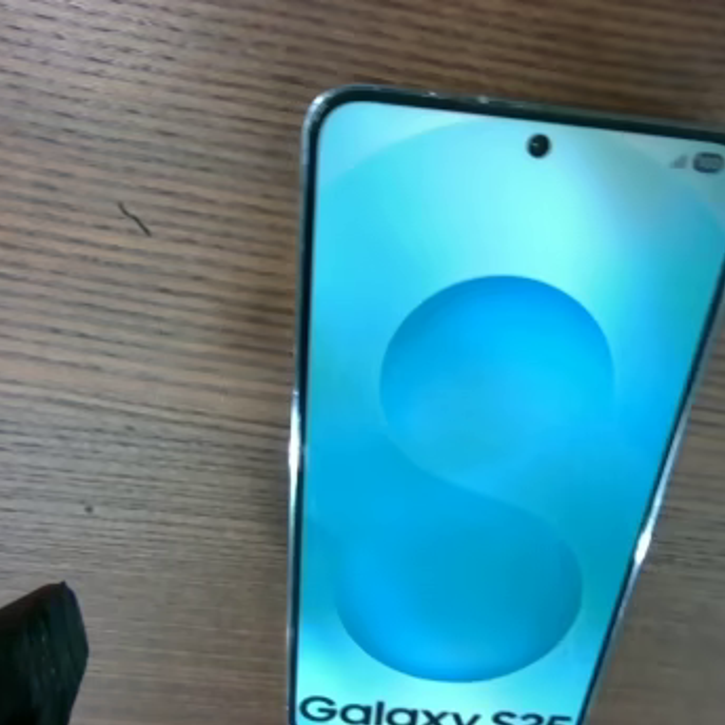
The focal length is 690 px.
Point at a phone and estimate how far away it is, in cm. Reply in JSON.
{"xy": [527, 230], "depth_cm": 10.6}
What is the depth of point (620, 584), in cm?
13.8
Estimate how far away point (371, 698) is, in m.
0.153
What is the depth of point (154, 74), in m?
0.105
